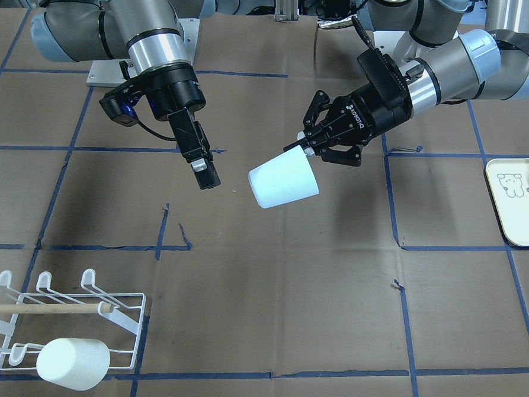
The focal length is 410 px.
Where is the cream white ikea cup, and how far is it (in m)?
(76, 363), 0.589 m
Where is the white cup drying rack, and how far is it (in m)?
(39, 316), 0.765 m
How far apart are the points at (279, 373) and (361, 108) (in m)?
0.484
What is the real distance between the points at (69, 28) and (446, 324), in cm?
82.4
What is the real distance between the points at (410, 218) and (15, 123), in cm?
94.6
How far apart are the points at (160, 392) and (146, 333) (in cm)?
10.6
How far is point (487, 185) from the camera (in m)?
0.947
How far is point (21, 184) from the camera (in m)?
0.901
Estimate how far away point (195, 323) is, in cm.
77.2
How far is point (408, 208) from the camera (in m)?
0.911
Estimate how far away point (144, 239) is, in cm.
84.8
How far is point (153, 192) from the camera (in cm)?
90.3
